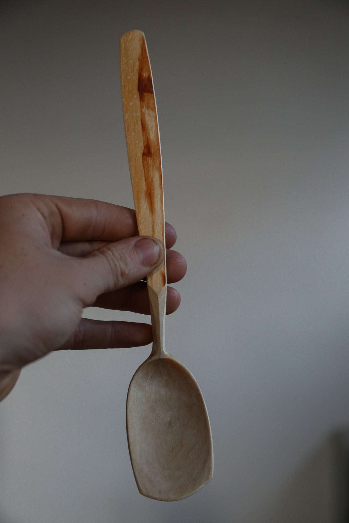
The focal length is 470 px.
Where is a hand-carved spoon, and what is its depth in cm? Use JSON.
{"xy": [160, 376], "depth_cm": 25.9}
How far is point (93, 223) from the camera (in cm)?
27.3
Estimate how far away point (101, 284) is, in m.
0.219
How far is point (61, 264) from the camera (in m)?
0.209
